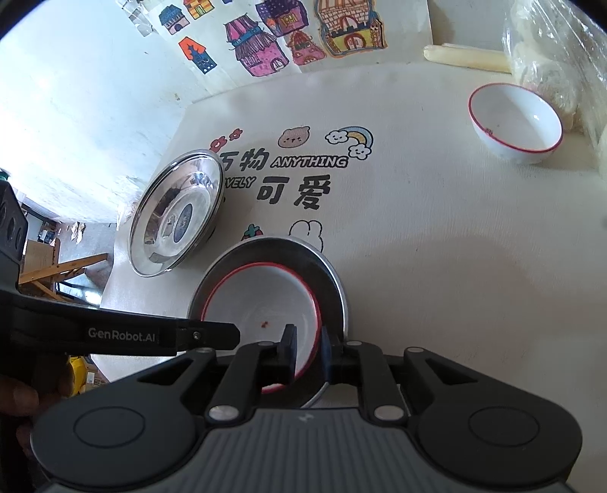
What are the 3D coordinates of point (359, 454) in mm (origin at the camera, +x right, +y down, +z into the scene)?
(10, 36, 43)

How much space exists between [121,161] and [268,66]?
68.9cm

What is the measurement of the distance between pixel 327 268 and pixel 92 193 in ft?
5.180

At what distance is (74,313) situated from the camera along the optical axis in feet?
0.253

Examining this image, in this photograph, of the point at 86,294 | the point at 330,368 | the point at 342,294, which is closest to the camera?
the point at 330,368

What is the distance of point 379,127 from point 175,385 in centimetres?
27.0

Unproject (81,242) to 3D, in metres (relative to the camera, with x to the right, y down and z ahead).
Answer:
(-2.138, -0.205, 2.019)

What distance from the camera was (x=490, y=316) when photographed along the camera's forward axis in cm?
15.8

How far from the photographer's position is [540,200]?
0.529 feet

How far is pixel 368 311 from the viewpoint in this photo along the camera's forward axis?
19.6cm

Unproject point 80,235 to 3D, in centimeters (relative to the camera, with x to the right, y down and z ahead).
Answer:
(-222.6, -28.0, 208.5)

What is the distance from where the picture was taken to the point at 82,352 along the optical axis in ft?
0.260

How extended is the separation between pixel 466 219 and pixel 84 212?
7.640 feet

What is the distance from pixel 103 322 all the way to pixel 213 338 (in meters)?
0.062

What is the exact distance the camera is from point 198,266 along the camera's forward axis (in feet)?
0.919

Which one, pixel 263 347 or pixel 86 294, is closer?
pixel 263 347

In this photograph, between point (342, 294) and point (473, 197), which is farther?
point (473, 197)

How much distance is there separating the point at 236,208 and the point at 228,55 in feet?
0.854

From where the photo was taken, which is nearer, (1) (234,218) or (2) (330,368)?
(2) (330,368)

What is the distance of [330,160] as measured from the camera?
0.842 ft

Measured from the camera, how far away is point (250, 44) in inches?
11.81

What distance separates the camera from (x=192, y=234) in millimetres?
284

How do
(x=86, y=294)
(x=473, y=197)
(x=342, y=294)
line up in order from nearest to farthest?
(x=342, y=294), (x=473, y=197), (x=86, y=294)
